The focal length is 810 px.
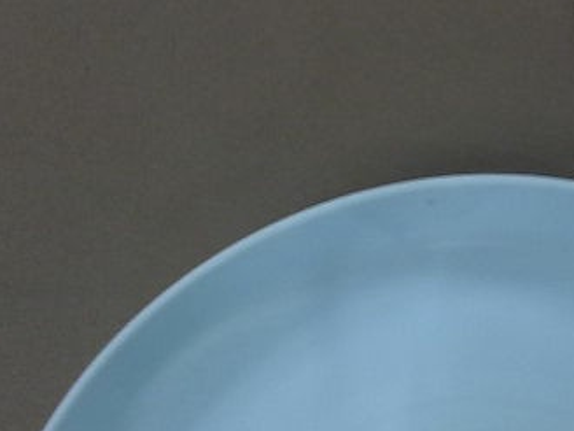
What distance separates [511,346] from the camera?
6.25 inches

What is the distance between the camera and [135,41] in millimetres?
178

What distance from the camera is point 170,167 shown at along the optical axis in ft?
0.57

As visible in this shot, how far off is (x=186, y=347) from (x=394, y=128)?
0.06 meters

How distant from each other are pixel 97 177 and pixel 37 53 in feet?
0.10

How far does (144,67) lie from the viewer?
0.581ft

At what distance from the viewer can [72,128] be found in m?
0.18

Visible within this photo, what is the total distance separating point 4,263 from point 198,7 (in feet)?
0.22

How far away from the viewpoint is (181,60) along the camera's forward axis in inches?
6.96

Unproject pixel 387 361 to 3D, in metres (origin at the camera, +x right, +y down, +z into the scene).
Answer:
(0.020, 0.029, 0.160)

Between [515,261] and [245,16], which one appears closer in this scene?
[515,261]

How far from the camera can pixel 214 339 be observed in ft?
0.52

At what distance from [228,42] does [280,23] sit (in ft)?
0.04

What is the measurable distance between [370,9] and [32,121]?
0.244ft

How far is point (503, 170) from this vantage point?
169 mm

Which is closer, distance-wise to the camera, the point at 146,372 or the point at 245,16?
the point at 146,372

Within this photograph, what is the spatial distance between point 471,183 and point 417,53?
39 millimetres

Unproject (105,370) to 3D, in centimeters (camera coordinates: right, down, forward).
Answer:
(-3.2, 2.8, 14.7)

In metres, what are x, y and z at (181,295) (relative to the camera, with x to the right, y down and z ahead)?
(-0.019, 0.014, 0.147)

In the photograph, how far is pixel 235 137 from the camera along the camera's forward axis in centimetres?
17.4
